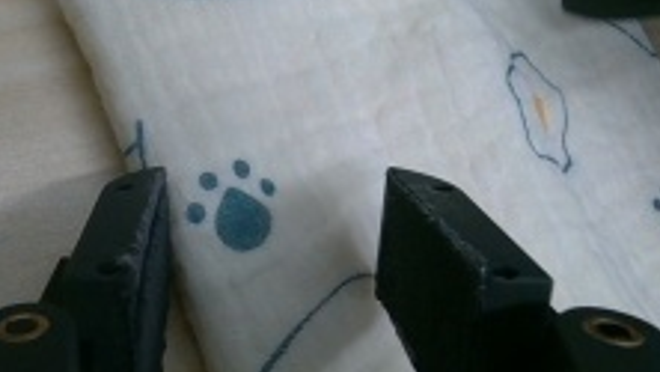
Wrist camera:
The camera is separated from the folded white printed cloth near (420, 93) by one hundred thirty-five millimetres.
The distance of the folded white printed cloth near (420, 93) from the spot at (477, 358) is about seventy-three millimetres.
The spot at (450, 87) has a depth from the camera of one hundred thirty-eight millimetres.
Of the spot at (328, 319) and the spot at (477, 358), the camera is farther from the spot at (328, 319).
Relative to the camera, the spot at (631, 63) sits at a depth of one hundred eighty millimetres.
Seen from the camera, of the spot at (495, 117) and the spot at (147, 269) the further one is the spot at (495, 117).
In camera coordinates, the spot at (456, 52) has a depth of one hundred forty-one millimetres.
